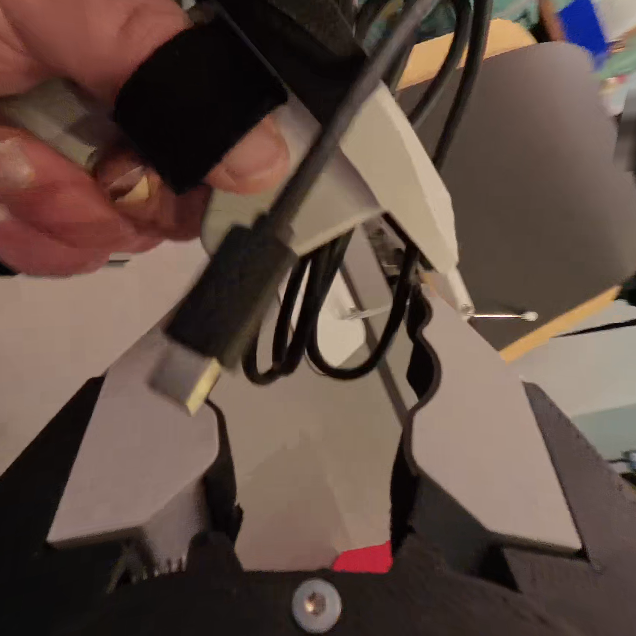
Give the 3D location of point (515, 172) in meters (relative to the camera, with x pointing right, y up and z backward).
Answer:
(0.213, 0.156, -0.445)

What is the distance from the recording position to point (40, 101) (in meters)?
0.107

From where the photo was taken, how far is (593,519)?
0.063 metres

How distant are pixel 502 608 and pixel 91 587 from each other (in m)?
0.053

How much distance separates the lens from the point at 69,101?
108 mm

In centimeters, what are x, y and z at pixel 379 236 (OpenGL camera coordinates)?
(8.1, 10.7, -54.2)

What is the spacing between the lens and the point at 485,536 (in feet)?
0.201

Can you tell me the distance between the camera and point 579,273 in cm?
46.2

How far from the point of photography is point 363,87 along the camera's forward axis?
8.2 centimetres

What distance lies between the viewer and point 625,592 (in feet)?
0.180

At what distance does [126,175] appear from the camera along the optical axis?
0.113 metres

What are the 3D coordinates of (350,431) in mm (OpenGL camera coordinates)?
(39, -138, -492)

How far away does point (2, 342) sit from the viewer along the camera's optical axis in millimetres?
229
